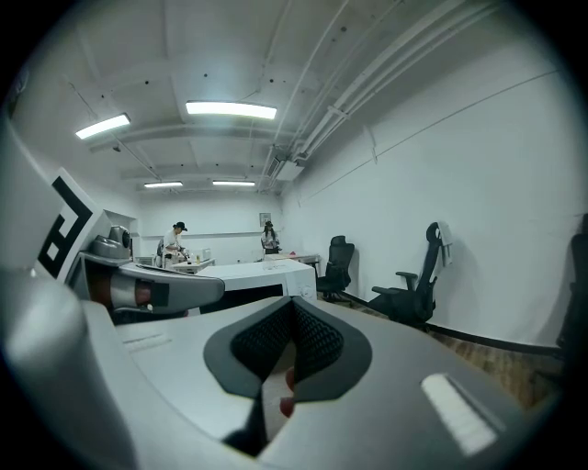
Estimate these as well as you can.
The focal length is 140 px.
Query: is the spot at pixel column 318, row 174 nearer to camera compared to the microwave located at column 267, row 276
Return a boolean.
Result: false
